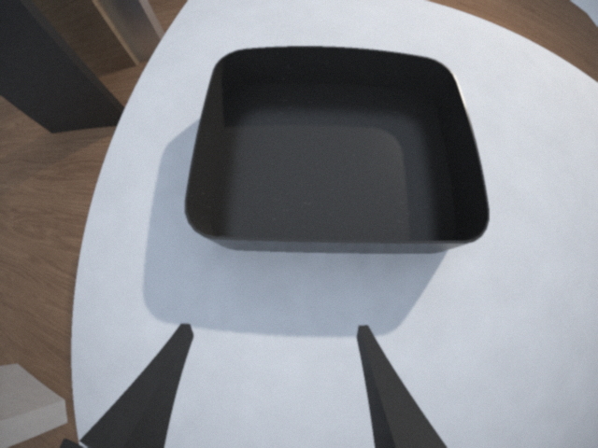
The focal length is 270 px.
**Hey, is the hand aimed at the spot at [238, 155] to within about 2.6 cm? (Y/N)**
N

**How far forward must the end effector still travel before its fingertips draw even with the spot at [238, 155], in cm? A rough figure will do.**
Estimated 22 cm.

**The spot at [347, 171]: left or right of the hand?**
Easy: right.

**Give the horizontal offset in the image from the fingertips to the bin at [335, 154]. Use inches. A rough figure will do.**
It comes to 2 in to the right.

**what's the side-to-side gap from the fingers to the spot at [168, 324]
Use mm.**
From here, 122 mm to the left.

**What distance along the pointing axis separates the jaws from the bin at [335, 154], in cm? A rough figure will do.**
About 21 cm.

